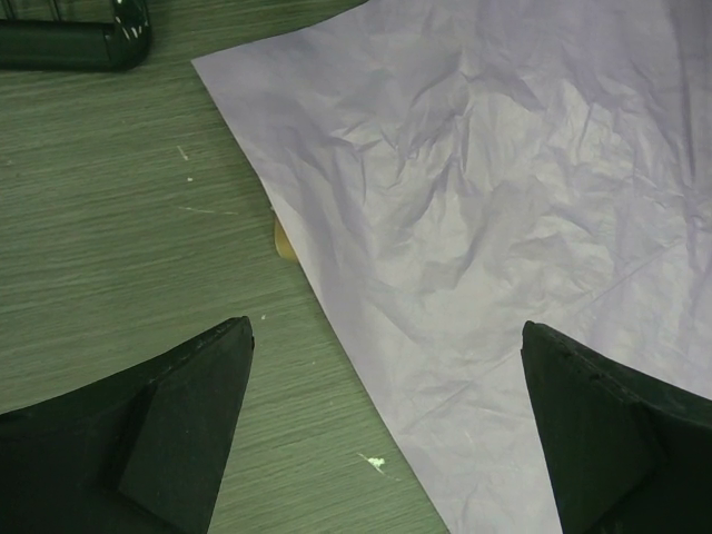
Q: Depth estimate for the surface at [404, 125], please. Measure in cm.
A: Roughly 33.1 cm from the viewpoint.
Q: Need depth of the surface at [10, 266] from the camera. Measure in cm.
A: Somewhere near 31.2 cm.
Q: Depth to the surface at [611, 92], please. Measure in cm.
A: It's roughly 35.3 cm from the lens.
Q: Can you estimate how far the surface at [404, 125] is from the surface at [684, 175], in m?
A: They're about 0.231 m apart.
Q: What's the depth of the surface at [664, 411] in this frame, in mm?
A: The depth is 72 mm.
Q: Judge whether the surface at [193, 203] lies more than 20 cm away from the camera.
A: yep
